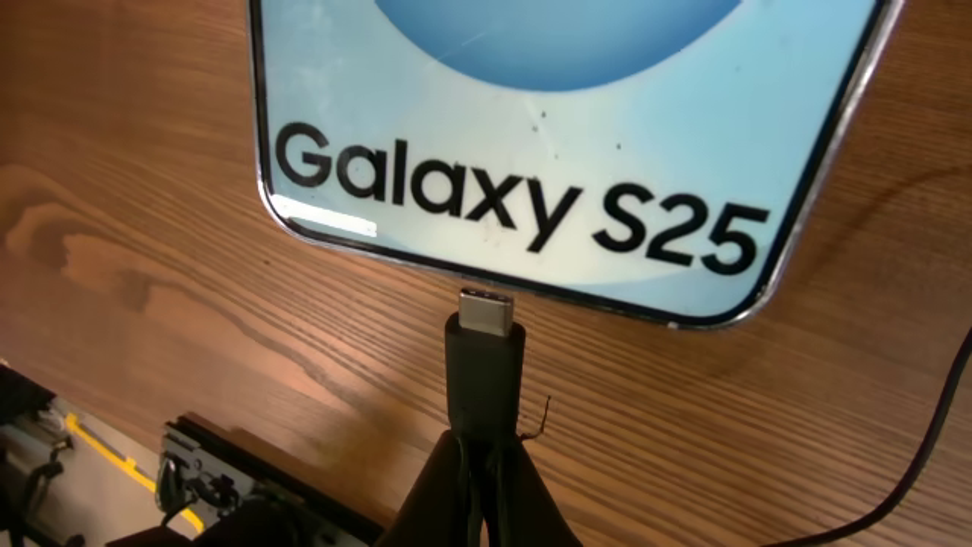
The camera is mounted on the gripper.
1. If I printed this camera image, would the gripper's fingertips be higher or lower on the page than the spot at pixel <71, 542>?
higher
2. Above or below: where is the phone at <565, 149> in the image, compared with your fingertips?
above
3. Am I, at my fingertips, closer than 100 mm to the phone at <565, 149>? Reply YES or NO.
YES
